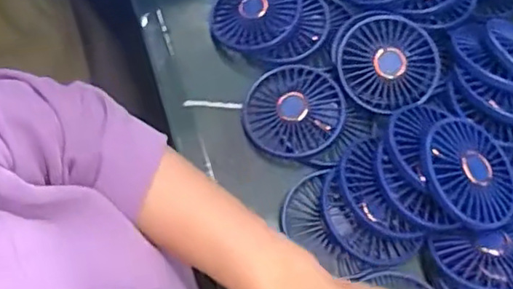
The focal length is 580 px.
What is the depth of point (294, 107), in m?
0.50
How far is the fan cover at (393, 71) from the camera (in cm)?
51.6
